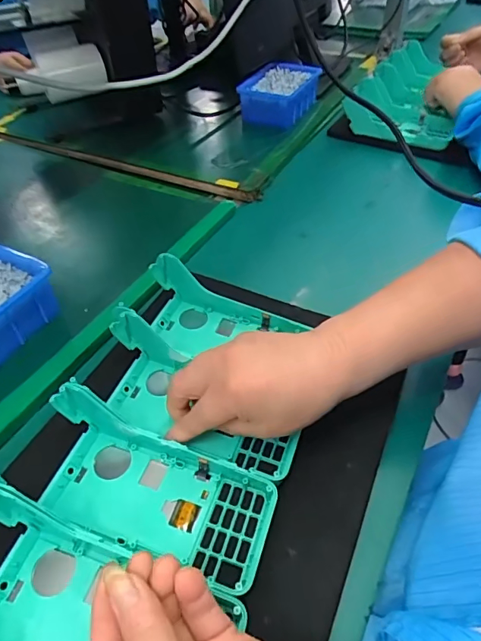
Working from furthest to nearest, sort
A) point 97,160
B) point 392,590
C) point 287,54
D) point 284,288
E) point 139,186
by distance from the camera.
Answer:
point 287,54 > point 97,160 > point 139,186 > point 284,288 > point 392,590

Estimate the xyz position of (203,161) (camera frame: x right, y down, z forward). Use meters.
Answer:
(-0.053, -0.230, 0.636)

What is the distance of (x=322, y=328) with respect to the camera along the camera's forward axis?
31.6 cm

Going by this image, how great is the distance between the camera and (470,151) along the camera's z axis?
24.30 inches

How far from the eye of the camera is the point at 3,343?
1.258 feet

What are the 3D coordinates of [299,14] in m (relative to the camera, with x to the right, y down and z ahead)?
(0.101, -0.525, 0.754)

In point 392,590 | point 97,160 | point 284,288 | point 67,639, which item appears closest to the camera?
point 67,639

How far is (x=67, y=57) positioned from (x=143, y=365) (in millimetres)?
573

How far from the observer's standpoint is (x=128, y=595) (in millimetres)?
203

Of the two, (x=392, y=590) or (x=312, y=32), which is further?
(x=312, y=32)

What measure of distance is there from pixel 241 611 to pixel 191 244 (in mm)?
368

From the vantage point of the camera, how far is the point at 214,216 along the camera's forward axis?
0.539 metres

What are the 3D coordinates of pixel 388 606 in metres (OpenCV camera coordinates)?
(0.097, 0.188, 0.292)

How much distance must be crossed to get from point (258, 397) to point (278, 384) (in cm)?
1.6

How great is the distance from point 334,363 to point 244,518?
0.123 meters

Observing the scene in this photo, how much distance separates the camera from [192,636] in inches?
8.58

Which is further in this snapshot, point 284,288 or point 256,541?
point 284,288

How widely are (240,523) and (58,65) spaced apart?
0.719 m

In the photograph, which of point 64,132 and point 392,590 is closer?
point 392,590

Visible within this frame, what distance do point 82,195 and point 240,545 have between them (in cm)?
52.2

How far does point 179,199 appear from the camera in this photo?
581 millimetres

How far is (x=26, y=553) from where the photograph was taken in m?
0.286

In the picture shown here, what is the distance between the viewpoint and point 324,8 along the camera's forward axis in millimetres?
857
